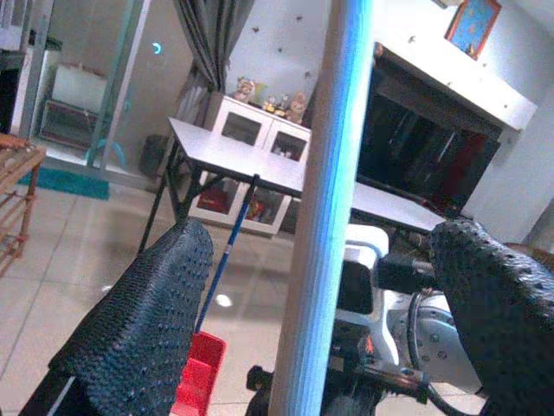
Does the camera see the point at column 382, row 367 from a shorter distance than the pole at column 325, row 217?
No
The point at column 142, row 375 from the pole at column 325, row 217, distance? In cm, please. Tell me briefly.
Straight line: 4.8 cm.
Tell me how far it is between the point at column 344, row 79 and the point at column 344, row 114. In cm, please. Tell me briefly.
Best guess: 0.8 cm.
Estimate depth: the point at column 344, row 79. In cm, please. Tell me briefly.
Roughly 8.1 cm.
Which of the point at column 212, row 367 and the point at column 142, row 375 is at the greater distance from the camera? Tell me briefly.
That's the point at column 212, row 367.
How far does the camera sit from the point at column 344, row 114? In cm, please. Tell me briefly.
I'd say 8.0 cm.
